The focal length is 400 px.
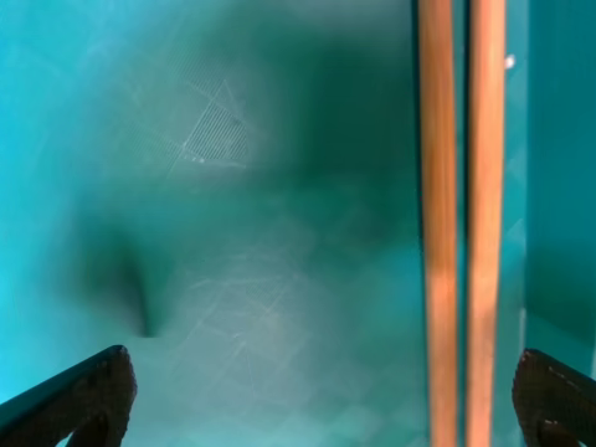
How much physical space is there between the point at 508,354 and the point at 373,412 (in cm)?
4.4

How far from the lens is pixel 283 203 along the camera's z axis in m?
0.10

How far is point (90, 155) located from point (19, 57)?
2.4 centimetres

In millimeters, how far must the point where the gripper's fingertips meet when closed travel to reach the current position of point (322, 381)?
26

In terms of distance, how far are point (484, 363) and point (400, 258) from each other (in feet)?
0.13

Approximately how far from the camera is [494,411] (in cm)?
11.9

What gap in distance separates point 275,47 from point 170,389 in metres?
0.10

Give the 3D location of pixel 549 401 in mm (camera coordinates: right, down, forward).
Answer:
(51, 36, 78)

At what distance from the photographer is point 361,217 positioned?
9.9 centimetres

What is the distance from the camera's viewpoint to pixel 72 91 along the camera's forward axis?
0.296ft

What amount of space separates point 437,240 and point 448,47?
4.3cm

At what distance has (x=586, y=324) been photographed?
0.09 m

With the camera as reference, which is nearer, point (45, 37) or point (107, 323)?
point (45, 37)

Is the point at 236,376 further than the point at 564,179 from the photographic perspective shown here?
Yes

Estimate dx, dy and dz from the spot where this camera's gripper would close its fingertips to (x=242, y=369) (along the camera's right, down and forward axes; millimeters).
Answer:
(-21, 7, 22)

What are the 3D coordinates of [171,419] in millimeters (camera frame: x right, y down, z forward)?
(-38, 59, 123)

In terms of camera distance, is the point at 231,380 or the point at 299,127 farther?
the point at 231,380

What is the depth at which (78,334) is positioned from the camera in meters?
0.11

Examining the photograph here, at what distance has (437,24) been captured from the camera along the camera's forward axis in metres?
0.08

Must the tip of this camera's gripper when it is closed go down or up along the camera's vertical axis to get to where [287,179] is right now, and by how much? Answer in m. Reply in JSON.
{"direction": "up", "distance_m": 0.045}

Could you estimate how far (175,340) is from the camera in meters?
0.11

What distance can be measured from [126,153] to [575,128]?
0.10 metres

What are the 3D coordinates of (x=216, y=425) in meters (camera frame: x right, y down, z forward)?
(-0.024, 0.061, 0.124)

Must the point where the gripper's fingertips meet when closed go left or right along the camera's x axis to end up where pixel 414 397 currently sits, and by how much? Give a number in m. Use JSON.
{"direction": "right", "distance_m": 0.030}

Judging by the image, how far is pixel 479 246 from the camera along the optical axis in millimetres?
96
